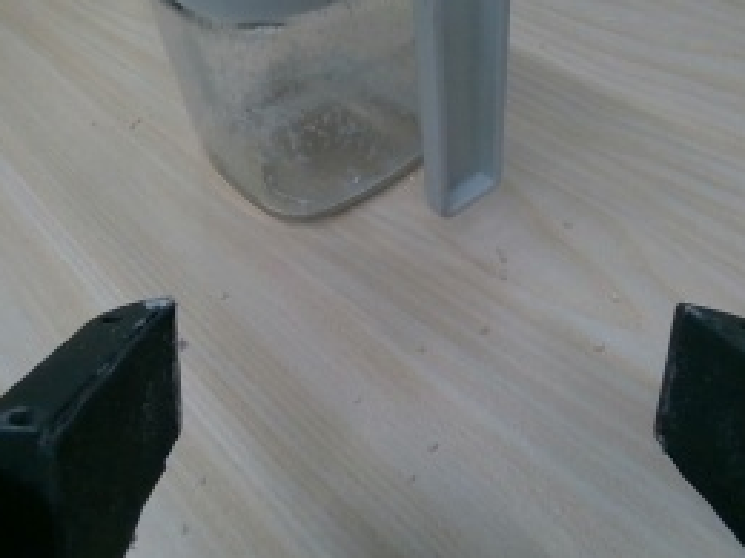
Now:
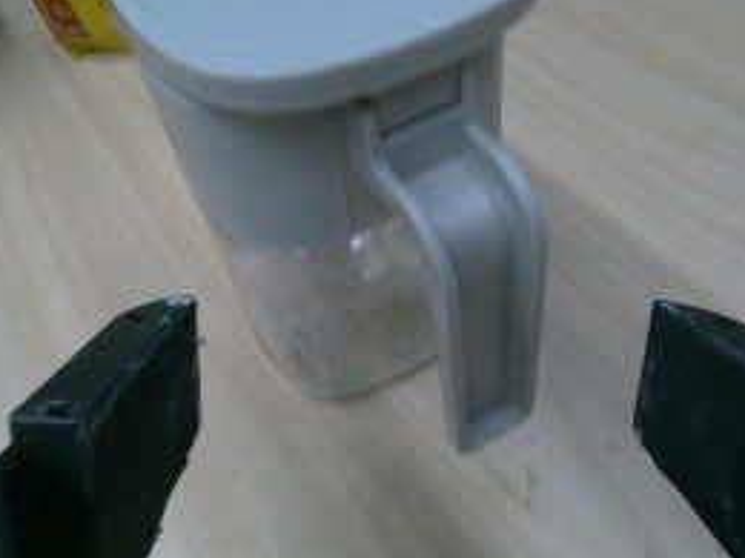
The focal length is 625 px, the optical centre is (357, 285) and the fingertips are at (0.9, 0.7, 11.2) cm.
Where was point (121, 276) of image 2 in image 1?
[74, 154]
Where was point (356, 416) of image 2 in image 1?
[334, 232]
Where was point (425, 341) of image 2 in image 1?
[402, 149]
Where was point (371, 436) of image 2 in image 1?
[351, 245]
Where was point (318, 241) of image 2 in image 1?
[293, 14]
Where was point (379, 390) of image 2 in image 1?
[352, 208]
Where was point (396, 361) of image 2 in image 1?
[371, 175]
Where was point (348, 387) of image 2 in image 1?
[322, 206]
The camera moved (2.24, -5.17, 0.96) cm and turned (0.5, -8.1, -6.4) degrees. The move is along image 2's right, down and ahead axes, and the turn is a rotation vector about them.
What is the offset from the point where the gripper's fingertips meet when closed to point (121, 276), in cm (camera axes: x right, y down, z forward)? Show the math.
Same point in image 1: (74, 154)
Lens distortion: small
Corrected for the turn = (74, 154) rotated by (-0.5, 8.1, 6.4) degrees = (190, 142)
Parallax in y = 142 - 276 = -134 px
Pixels from centre = 142 - 285 = -143 px
Depth = (focal length * move down - pixels from centre * move ahead) / parallax = (625 * (-5.17) - (-143) * 0.96) / (-134) = (-3231.25 - (-137.28)) / (-134) = -3093.97 / (-134) = 23.1 cm
Right of the camera = (x - centre x) * depth / focal length = (121 - 357) * 23.1 / 625 = -8.7 cm
Down from the camera = (y - centre y) * depth / focal length = (276 - 285) * 23.1 / 625 = -0.3 cm
Offset = (right, down, depth) - fingertips = (-8.7, -0.3, 23.1) - (0.9, 0.7, 11.2) = (-9.6, -1.0, 11.9) cm
Is that point where the fingertips would close? no
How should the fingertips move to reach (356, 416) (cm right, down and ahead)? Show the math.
Same point in image 1: (334, 232)
Lens distortion: small
Corrected for the turn = (334, 232) rotated by (-0.5, 8.1, 6.4) degrees = (428, 240)
Parallax in y = 240 - 416 = -176 px
Pixels from centre = 240 - 285 = -45 px
Depth = (focal length * move down - pixels from centre * move ahead) / parallax = (625 * (-5.17) - (-45) * 0.96) / (-176) = (-3231.25 - (-43.2)) / (-176) = -3188.05 / (-176) = 18.1 cm
Right of the camera = (x - centre x) * depth / focal length = (356 - 357) * 18.1 / 625 = 0.0 cm
Down from the camera = (y - centre y) * depth / focal length = (416 - 285) * 18.1 / 625 = 3.8 cm
Offset = (right, down, depth) - fingertips = (0.0, 3.8, 18.1) - (0.9, 0.7, 11.2) = (-0.9, 3.1, 6.9) cm
Is that point where the fingertips would close? no
